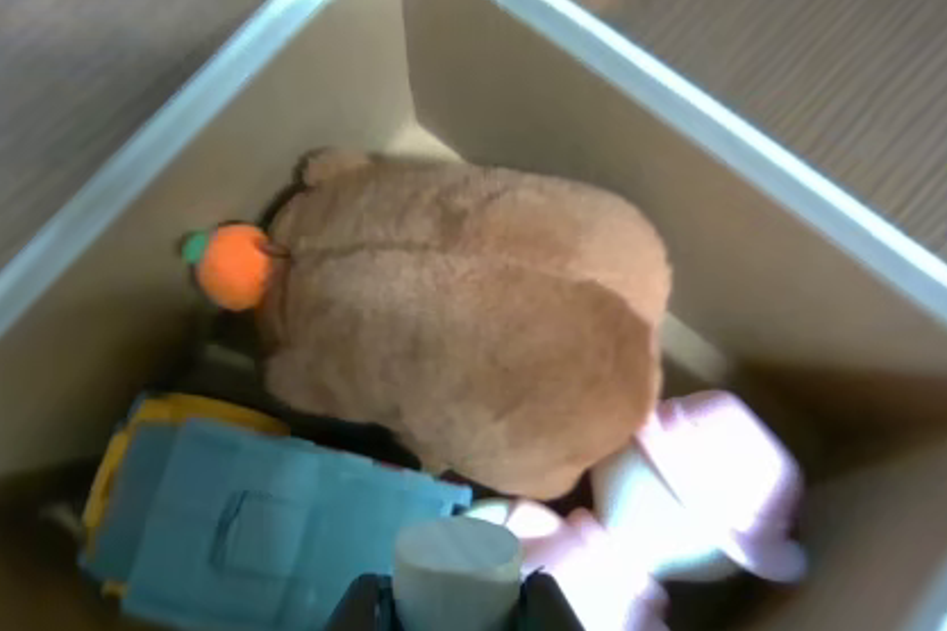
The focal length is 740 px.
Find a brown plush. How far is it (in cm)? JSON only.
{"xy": [464, 305], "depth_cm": 15.6}
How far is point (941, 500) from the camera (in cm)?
15.7
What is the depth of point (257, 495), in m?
0.163
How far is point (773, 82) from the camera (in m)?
0.271
